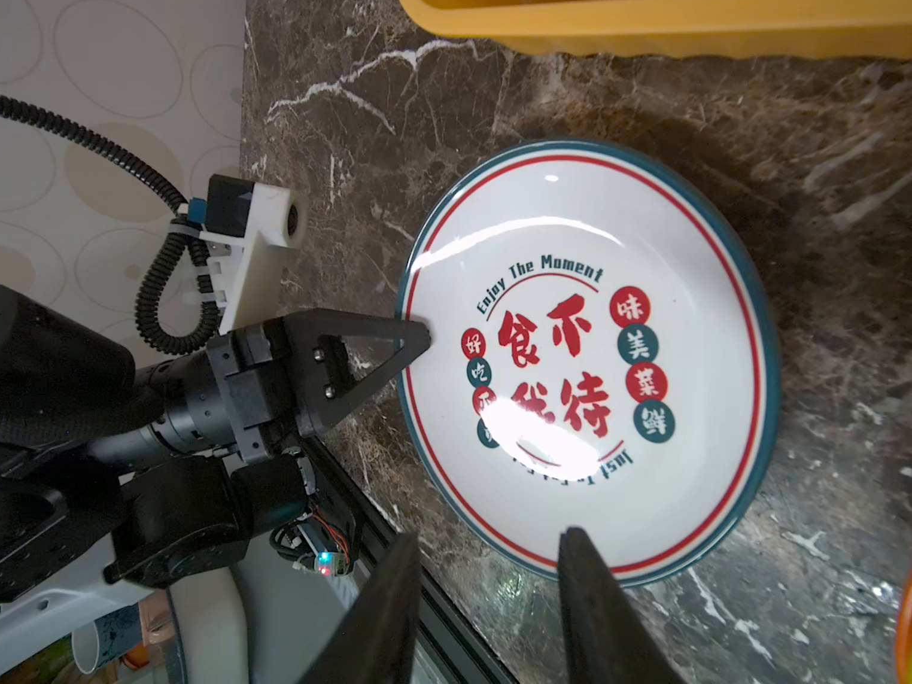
(1) Which way is the white bowl at pixel 584,288 from the fingertips, left or right, and how far in cm?
Solution: right: 4.7 centimetres
(2) From the hand camera, give the white bowl at pixel 584,288's vertical offset from the gripper centerline. Report lengths in cm.
Solution: up: 1.4 centimetres
(3) how much do we shift the wrist sideways to center the fingers on the yellow-orange plastic bin at pixel 815,12
Report lengths in cm.
Solution: right: 7.1 centimetres
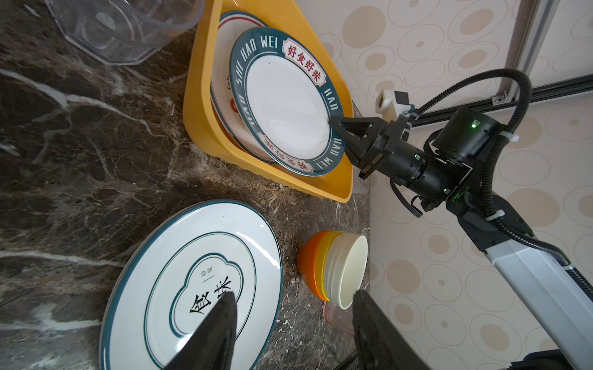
(4) Which way is the top blue-banded plate at pixel 287,99 from the fingertips, left or right, and how far in cm?
Solution: left: 0.5 centimetres
(5) From the hand camera, give the top blue-banded plate at pixel 287,99's vertical offset from the gripper centerline. Report lengths in cm.
Solution: up: 5.7 centimetres
